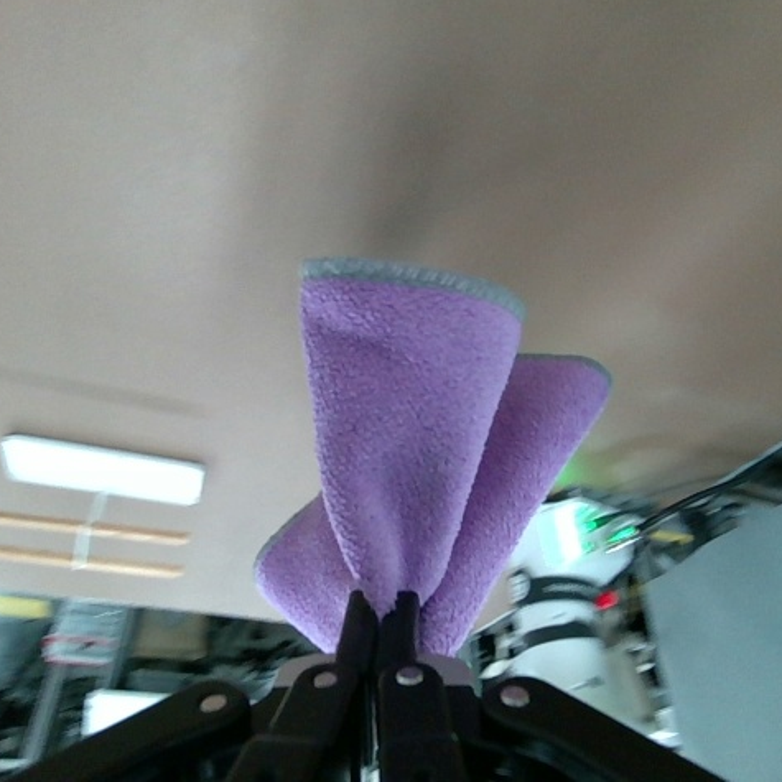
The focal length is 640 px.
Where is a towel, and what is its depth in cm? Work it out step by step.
Location: (446, 435)
Endpoints: (413, 590), (464, 276)
Apparent size = √((464 - 413)² + (590 - 276)²) = 318 px
True size ≈ 8.0 cm
Depth = focal length × true size / apparent size = 640 × 8.0 / 318 = 16.1 cm
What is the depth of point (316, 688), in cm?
11.3
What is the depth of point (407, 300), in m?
0.161
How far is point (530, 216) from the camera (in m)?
0.546
